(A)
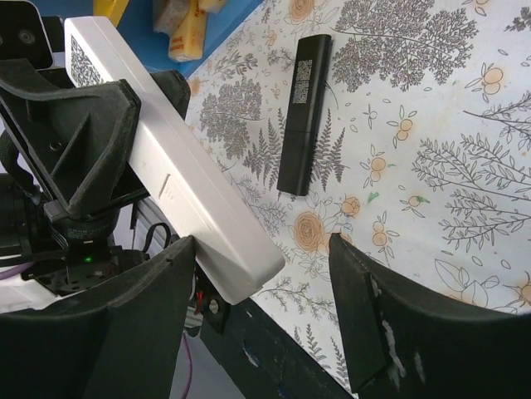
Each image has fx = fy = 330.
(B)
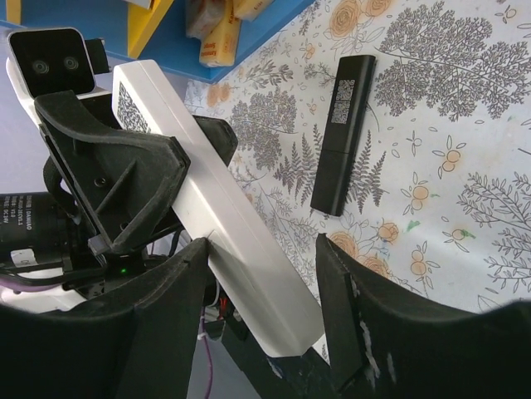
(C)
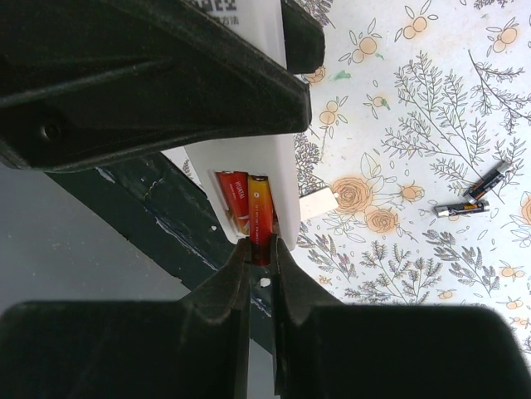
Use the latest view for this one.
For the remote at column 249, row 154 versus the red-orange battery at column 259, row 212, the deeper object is the red-orange battery.
